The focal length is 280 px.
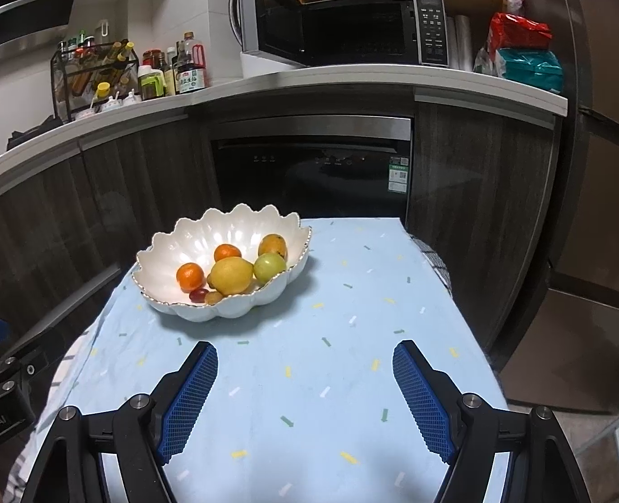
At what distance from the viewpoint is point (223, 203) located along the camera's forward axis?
0.89 m

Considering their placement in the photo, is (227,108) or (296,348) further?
(227,108)

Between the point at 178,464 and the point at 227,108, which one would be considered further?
the point at 227,108

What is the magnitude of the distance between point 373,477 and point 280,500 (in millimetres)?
81

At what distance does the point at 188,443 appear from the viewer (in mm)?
201

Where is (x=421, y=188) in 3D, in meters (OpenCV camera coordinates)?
(0.249, -0.143, 0.573)

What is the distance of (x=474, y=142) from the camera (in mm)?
467

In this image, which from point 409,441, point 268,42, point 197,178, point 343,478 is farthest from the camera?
point 197,178

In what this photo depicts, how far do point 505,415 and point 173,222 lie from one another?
86.5 cm

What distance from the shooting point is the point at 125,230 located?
24.38 inches

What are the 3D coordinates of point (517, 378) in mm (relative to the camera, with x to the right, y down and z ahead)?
(562, 328, 531)

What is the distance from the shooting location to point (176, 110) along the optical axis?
0.67 m

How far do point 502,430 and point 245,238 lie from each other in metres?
0.49

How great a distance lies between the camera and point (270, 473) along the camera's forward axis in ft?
0.59

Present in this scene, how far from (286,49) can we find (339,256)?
1.732 ft

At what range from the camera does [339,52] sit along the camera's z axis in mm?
679

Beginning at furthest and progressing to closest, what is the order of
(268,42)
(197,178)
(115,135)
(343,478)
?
(197,178) > (115,135) > (268,42) > (343,478)

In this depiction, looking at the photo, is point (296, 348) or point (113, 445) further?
point (296, 348)

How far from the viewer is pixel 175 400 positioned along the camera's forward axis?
0.229ft

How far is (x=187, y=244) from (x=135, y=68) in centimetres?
90.1

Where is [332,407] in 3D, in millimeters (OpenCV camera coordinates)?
(23, 151, 239)

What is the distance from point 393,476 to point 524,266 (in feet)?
1.94

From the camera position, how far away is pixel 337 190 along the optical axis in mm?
677
